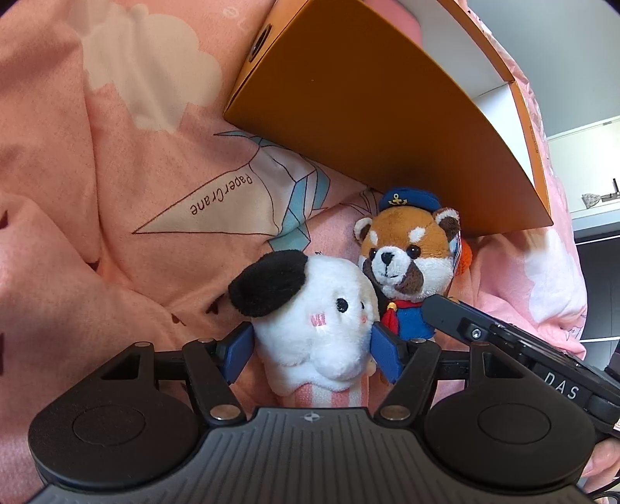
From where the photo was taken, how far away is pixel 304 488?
4.0 cm

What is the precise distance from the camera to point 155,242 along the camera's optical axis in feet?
0.421

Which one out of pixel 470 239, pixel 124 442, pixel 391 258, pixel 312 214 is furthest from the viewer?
pixel 470 239

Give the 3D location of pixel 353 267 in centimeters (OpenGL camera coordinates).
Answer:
(2.2, -0.4, -14.8)

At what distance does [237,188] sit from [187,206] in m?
0.033

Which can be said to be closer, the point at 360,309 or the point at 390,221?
the point at 360,309

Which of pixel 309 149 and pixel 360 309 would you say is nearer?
pixel 360 309

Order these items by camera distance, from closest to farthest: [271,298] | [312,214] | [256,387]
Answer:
[271,298]
[256,387]
[312,214]

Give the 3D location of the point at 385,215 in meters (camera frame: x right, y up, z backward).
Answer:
(0.047, 0.028, -0.179)

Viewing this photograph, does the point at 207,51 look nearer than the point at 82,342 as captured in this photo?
No

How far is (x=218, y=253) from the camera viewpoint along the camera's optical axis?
0.153 meters

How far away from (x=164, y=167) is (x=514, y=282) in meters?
0.342

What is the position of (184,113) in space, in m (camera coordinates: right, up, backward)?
(-0.073, 0.085, -0.141)

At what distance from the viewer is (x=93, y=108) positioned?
9.6 centimetres

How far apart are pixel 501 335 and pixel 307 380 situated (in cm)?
10.5

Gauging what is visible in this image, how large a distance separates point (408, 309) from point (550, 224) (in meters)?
0.196

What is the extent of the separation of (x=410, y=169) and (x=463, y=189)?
1.96 inches

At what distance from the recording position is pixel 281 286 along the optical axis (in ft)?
0.419

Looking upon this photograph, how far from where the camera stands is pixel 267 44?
0.112m

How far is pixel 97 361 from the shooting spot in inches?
3.28

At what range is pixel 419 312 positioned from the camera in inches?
6.71

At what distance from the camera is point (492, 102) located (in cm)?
29.4

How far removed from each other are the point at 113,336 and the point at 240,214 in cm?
9.6
